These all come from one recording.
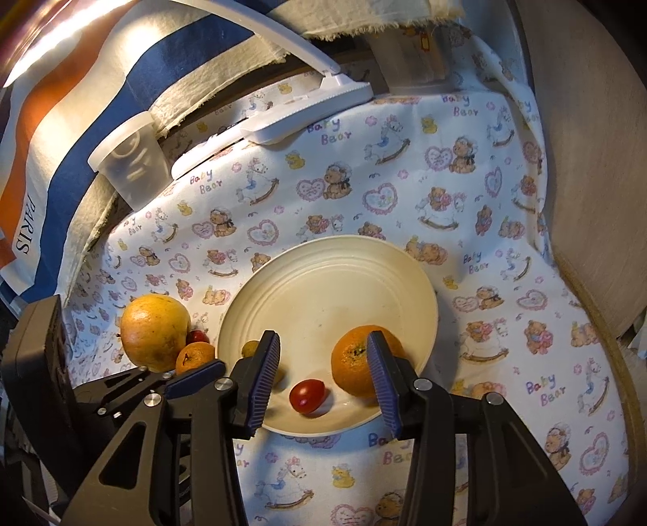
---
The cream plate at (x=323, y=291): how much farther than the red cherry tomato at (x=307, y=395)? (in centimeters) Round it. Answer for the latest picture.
8cm.

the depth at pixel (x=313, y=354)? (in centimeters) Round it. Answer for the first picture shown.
20cm.

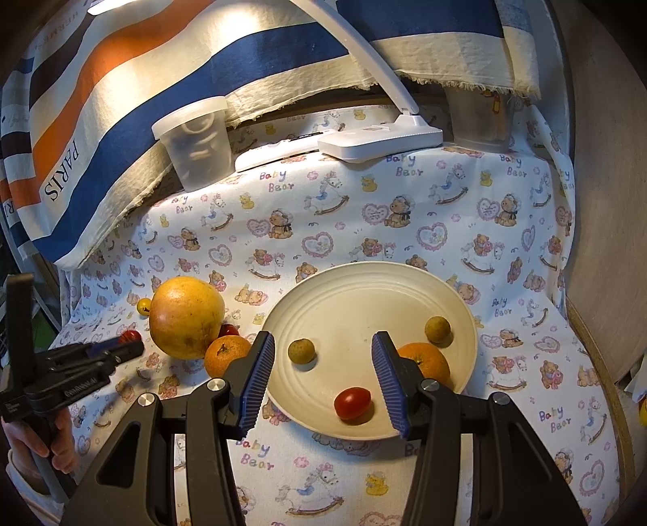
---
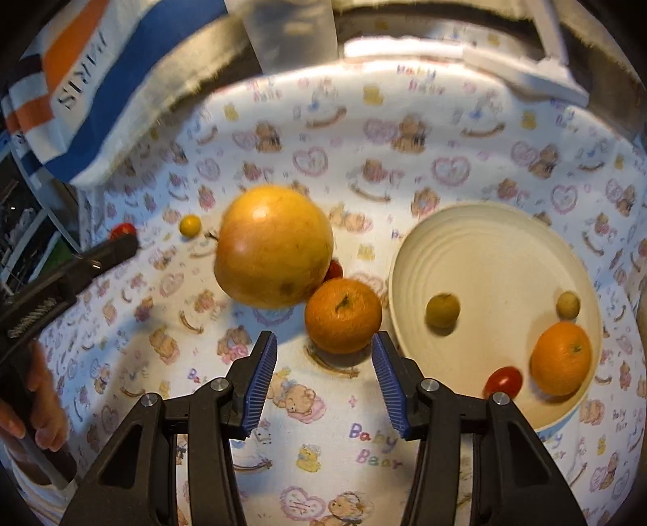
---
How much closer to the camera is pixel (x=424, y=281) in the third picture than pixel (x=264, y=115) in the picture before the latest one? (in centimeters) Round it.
13cm.

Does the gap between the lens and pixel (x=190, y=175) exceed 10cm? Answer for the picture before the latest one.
Yes.

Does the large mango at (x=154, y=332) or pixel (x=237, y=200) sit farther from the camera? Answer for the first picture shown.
Pixel (x=237, y=200).

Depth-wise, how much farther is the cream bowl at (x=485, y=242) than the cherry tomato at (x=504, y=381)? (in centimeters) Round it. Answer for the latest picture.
8cm.

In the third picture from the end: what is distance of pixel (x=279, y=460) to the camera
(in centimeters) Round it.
15cm.

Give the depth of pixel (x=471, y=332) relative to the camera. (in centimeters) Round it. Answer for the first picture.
18cm.

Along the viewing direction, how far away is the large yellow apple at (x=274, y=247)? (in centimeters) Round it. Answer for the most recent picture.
13cm.

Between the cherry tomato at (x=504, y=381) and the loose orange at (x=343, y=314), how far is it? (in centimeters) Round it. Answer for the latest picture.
11cm.

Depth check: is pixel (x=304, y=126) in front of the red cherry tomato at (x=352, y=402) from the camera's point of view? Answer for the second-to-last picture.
No.

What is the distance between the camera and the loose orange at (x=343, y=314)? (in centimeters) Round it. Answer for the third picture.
14cm.

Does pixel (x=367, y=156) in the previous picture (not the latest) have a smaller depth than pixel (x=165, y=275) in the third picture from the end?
Yes.

